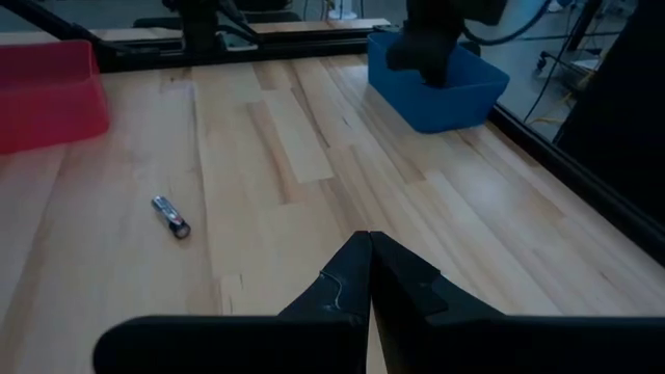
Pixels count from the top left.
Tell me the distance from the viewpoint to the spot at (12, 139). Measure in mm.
342 millimeters

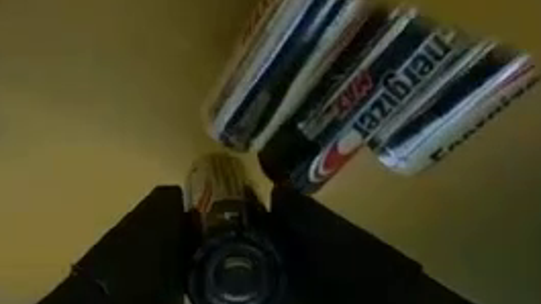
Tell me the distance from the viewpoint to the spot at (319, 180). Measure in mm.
110 millimeters

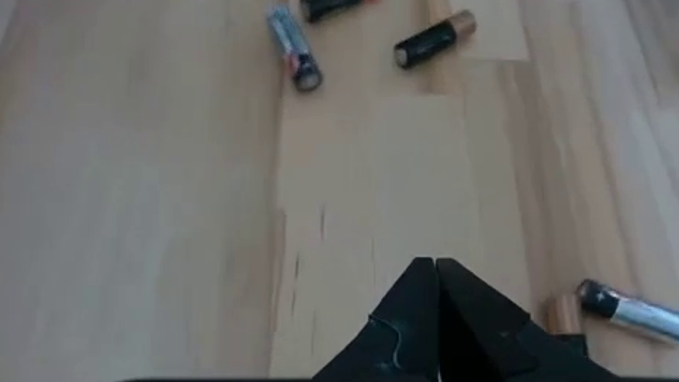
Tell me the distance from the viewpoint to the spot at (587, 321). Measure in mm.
191 millimeters

